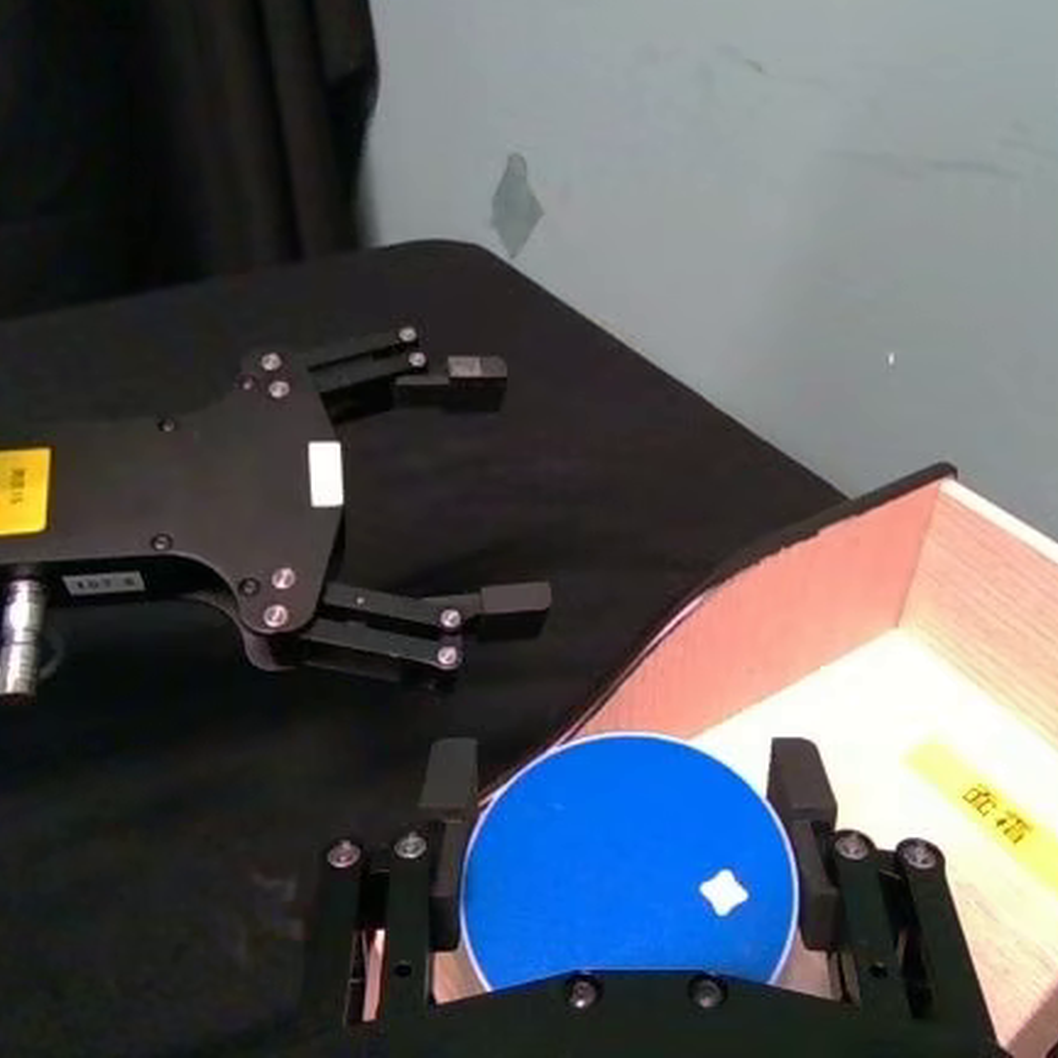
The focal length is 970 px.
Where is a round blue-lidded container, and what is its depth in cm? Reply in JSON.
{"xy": [625, 855], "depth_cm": 13.6}
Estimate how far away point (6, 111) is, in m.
0.723
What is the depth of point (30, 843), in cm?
31.3
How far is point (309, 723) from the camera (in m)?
0.357
